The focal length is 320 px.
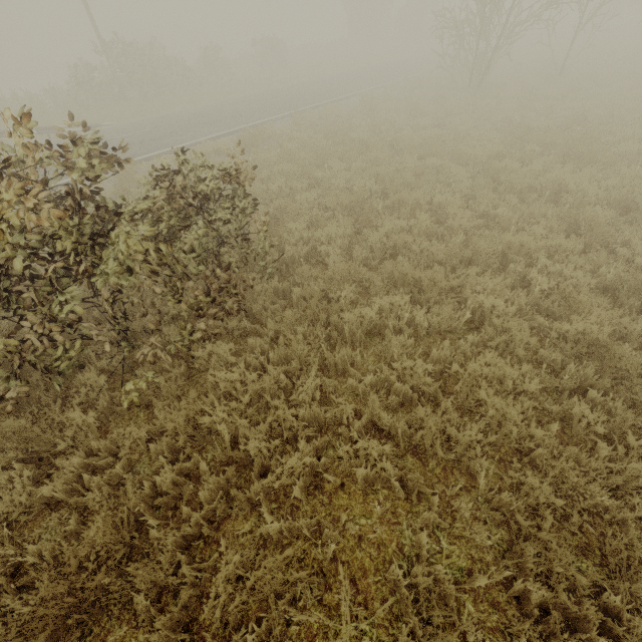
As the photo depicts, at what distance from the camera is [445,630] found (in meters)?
2.50

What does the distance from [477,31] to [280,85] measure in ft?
44.1

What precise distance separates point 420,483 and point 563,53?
34280mm

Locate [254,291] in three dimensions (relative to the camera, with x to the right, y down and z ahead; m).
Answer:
(-1.08, -0.48, 5.19)

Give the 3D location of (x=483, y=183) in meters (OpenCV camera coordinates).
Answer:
(3.85, -3.28, 7.62)

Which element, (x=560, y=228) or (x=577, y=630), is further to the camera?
(x=560, y=228)

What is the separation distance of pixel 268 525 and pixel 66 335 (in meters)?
4.06

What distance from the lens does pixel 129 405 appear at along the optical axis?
4262 mm

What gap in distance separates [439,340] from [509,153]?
7.47m

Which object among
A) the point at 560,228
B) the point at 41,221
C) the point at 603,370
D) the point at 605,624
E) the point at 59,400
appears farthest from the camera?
the point at 560,228

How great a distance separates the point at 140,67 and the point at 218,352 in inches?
990

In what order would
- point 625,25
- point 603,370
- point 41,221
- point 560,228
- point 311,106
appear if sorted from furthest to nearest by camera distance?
point 625,25 > point 311,106 > point 560,228 > point 603,370 > point 41,221

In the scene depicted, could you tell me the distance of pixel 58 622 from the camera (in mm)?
2336

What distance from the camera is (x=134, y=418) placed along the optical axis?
162 inches

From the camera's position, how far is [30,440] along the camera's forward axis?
3.65m

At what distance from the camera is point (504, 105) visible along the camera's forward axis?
12.9 m

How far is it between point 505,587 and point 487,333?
108 inches

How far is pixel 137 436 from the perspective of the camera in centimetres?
359

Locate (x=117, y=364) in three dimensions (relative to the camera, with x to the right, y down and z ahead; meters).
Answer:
(-2.78, 0.60, 4.40)

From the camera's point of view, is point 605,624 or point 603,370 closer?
point 605,624

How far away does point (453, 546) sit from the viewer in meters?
2.89

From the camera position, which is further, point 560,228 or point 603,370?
point 560,228

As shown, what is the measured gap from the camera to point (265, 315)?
17.0ft
